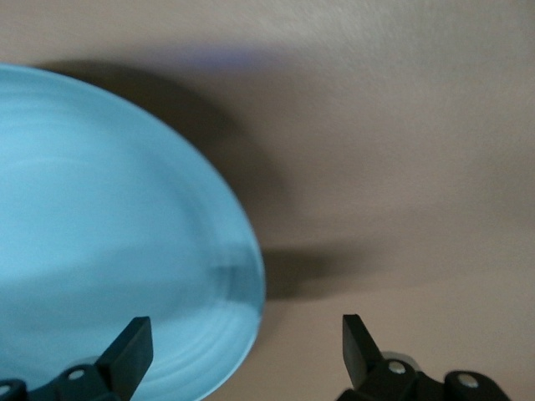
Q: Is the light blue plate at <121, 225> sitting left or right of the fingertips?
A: Left.
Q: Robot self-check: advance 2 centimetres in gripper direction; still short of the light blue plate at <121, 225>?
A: No.
